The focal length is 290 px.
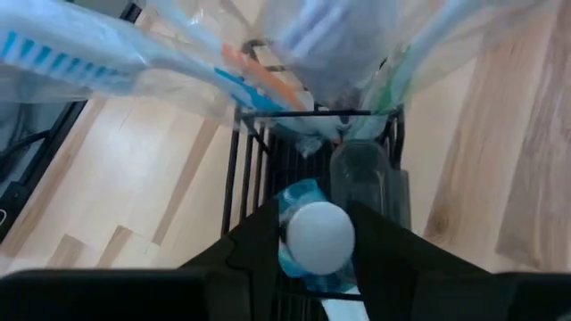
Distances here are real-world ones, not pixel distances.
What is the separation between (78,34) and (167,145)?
0.647 ft

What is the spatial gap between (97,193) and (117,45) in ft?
0.743

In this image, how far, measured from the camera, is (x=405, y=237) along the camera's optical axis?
0.072m

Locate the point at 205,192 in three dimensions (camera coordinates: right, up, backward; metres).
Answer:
(-0.064, -0.025, -0.232)

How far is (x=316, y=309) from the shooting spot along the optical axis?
0.188m

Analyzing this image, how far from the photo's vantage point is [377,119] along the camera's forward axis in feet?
0.400

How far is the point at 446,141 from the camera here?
210mm

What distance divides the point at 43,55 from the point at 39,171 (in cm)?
27.2

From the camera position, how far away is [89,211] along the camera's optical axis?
0.246 meters

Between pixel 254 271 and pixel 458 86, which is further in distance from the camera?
pixel 458 86

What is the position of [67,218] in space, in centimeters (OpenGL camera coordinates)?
(-18.9, -4.9, -24.8)

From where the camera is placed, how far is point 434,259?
0.203 feet

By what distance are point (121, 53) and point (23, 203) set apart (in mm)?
280

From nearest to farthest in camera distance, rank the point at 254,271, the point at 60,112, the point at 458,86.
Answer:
the point at 254,271, the point at 458,86, the point at 60,112

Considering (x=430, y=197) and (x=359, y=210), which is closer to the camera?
(x=359, y=210)

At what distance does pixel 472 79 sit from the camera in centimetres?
21.9

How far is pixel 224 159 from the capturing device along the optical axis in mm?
237

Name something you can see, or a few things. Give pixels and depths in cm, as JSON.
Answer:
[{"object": "teal bottle", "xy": [312, 236], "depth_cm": 8.8}]
